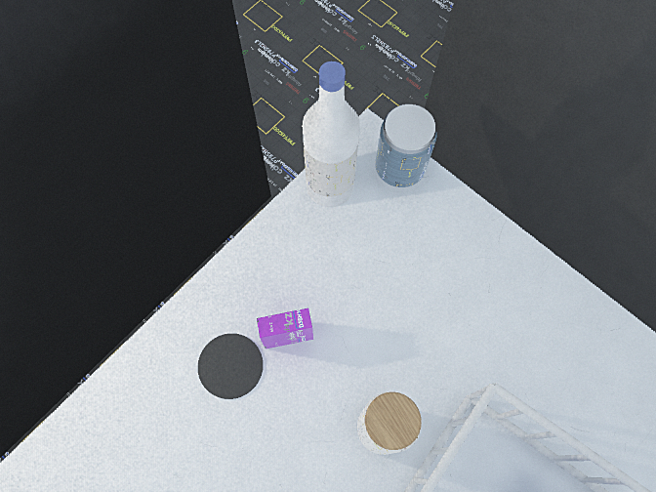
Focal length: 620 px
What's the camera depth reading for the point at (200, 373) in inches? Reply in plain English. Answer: I'd say 34.7 inches.
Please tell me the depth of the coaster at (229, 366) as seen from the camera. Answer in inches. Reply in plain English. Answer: I'd estimate 34.8 inches.
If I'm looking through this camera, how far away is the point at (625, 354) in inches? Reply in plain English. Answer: 35.3 inches from the camera.
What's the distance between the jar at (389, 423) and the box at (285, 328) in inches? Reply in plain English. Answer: About 7.5 inches.
